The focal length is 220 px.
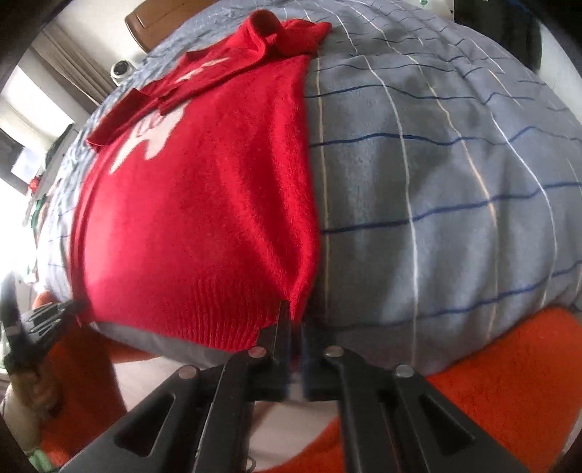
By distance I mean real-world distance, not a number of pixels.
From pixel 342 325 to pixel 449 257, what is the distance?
6.3cm

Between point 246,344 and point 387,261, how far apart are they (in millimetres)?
83

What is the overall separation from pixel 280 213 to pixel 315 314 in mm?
54

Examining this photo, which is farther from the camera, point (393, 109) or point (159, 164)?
point (159, 164)

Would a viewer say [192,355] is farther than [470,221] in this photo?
Yes

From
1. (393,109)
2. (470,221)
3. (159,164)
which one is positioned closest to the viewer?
(470,221)

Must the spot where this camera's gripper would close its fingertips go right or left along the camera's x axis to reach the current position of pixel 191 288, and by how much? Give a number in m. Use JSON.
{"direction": "left", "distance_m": 0.058}

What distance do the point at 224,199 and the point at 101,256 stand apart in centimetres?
13.7

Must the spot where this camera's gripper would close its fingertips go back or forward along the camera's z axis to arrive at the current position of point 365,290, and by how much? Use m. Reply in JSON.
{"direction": "back", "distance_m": 0.030}

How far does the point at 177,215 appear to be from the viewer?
128 mm

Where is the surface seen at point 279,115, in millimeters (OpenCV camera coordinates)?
(-9, -87, 127)

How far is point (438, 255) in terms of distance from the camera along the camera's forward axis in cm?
9.1

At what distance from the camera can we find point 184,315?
0.379 ft

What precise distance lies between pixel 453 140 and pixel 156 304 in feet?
0.696

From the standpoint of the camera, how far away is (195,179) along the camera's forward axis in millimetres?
132

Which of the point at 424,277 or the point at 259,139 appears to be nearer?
the point at 424,277

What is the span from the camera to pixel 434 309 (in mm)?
90

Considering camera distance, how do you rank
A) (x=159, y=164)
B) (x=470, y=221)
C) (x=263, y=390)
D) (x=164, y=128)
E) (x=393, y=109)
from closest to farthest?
1. (x=263, y=390)
2. (x=470, y=221)
3. (x=393, y=109)
4. (x=159, y=164)
5. (x=164, y=128)

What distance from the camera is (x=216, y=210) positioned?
4.84 inches

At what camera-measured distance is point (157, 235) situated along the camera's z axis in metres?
0.127

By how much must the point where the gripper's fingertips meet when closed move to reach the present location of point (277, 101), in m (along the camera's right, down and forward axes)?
(-0.012, -0.140, 0.003)

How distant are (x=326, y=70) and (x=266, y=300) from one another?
7.20 inches

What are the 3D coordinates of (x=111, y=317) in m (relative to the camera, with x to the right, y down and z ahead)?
(-0.146, 0.055, 0.128)

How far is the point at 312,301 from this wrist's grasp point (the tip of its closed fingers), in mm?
28

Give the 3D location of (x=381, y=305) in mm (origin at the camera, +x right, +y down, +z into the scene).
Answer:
(41, 27, 97)

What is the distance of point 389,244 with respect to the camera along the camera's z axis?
9.8 cm

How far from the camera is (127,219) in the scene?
0.142 meters
